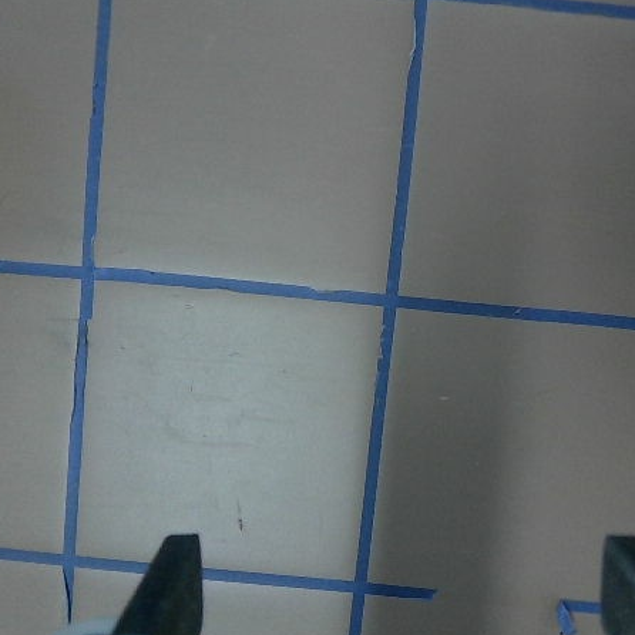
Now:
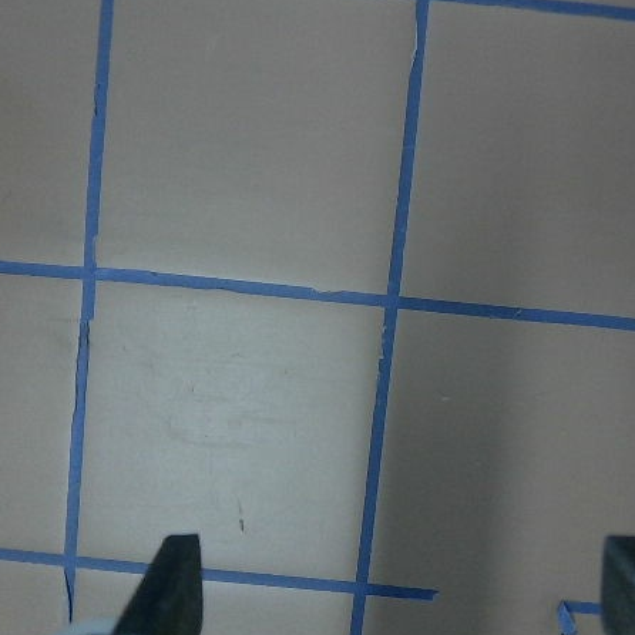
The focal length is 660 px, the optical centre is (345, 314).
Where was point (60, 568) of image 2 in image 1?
[59, 568]
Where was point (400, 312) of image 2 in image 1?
[399, 311]
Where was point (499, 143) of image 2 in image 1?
[497, 142]
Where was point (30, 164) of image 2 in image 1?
[28, 163]
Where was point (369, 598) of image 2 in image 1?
[368, 598]
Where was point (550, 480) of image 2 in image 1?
[549, 479]
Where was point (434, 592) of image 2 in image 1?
[434, 592]
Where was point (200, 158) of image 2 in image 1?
[198, 157]
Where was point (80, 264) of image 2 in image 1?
[78, 263]
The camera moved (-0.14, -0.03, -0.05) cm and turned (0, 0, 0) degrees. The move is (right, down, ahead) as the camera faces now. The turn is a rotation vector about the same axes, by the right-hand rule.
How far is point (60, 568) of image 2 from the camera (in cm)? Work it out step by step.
Same point in image 1: (59, 568)
Lens distortion: small
With the camera's turn undone = (59, 568) rotated by (0, 0, 0) degrees = (59, 568)
Disparity in x = 59 − 60 = -1 px, too small to triangulate
Depth by eye ≈ 54.0 cm
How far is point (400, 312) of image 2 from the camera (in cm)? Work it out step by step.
Same point in image 1: (399, 311)
Lens distortion: small
With the camera's turn undone = (399, 311) rotated by (0, 0, 0) degrees = (399, 311)
Disparity in x = 399 − 400 = -1 px, too small to triangulate
Depth by eye ≈ 52.4 cm
